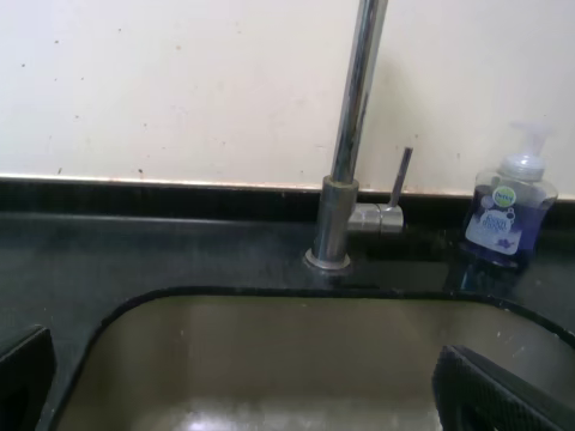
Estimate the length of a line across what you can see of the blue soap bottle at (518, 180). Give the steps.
Real size ≈ 16.9 cm
Endpoints: (486, 258), (541, 127)
Size in pixels = √((541 - 486)² + (258 - 127)²) = 142 px
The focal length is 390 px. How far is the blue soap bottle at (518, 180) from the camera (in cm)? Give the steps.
Distance from the camera = focal length · real size / size in pixels = 390 · 16.9 / 142 = 46.4 cm
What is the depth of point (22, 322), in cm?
34.7
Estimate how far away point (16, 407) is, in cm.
8.3
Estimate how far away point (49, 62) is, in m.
0.472
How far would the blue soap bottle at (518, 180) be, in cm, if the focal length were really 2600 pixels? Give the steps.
Distance from the camera = focal length · real size / size in pixels = 2600 · 16.9 / 142 = 309.4 cm
